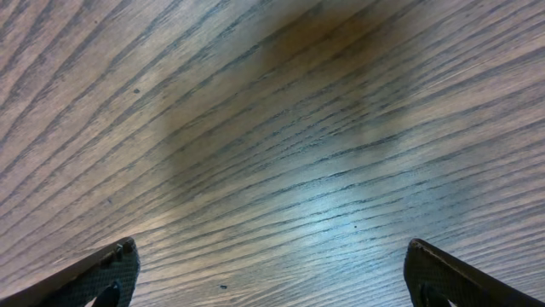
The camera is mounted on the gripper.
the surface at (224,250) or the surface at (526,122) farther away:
The surface at (224,250)
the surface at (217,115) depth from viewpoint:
0.117 m
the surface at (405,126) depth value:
0.111 m
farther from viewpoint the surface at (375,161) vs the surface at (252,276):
The surface at (252,276)
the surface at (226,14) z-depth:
0.099 m
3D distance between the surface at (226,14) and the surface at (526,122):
0.121 m
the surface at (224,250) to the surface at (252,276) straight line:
0.025 m
